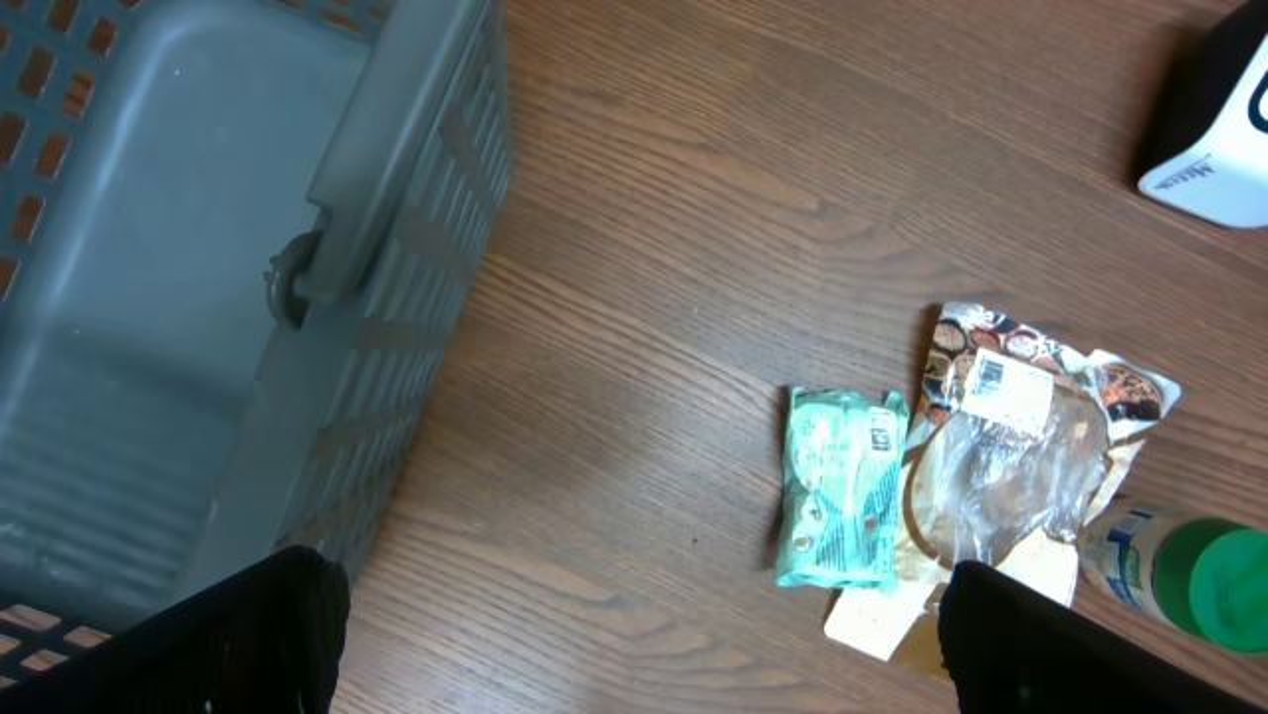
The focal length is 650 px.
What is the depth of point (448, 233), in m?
0.28
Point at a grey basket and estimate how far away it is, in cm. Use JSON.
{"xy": [258, 145], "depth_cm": 38.2}
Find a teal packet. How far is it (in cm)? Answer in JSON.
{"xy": [846, 429], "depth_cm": 38.9}
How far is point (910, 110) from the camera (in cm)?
41.9
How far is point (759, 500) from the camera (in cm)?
41.0
